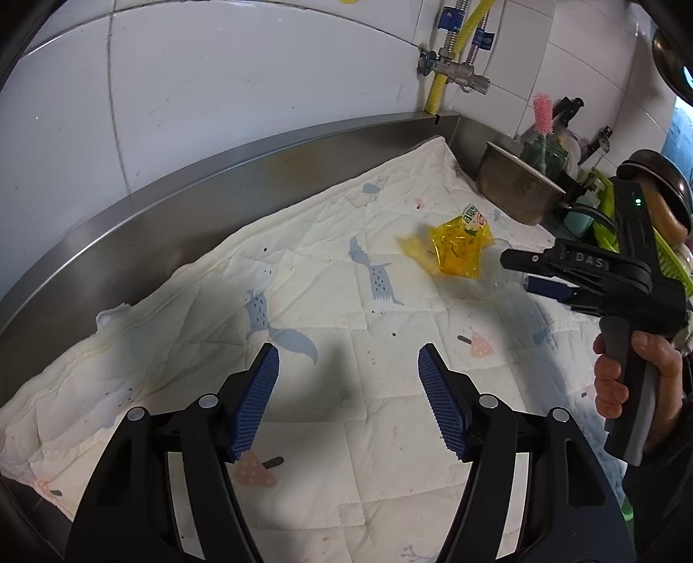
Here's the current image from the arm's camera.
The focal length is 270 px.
What is the distance between the camera and the steel backsplash near 195,203? Roughly is fine. Tell me briefly. Don't guess: give "NOT_FOUND" if it isn't shown.

Its depth is about 128 millimeters.

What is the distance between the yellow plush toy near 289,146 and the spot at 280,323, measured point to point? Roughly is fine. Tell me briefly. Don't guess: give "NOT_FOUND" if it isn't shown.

NOT_FOUND

Tell me the distance from the viewpoint to the spot at 416,123. Roughly is fine. Tell me briefly.

327 millimeters.

Find the cloth. Give the pixel, then the depth in millimeters. Don't guess: give "NOT_FOUND" if it isn't shown.

303,303, 212 millimeters

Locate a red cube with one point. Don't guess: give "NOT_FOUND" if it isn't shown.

NOT_FOUND

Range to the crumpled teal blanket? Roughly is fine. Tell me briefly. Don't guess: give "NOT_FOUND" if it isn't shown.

NOT_FOUND

